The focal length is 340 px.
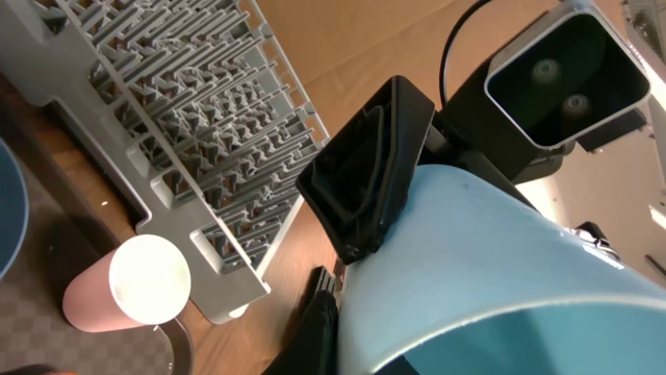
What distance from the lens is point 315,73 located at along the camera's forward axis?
883mm

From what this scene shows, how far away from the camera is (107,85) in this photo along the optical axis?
12.69 inches

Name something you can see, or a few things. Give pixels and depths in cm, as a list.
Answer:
- pink cup [131,281]: 27.0 cm

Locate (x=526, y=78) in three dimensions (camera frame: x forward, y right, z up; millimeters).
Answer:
(133, 76, 44)

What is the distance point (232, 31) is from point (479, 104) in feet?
2.069

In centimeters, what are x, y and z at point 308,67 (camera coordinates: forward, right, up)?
(87.9, -7.0, 31.5)

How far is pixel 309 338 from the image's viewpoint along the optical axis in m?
0.066

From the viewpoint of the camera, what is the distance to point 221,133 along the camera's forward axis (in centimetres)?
57.7

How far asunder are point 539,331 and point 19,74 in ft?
1.483

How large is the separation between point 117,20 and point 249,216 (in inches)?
12.85

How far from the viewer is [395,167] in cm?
10.2

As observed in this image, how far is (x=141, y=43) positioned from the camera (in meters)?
0.503

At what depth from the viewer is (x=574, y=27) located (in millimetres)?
120

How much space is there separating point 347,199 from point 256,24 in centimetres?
70.0

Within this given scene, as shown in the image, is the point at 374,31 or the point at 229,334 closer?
the point at 229,334

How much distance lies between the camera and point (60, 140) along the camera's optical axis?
346mm

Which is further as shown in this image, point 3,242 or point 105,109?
point 105,109

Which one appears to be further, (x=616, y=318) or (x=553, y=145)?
(x=553, y=145)
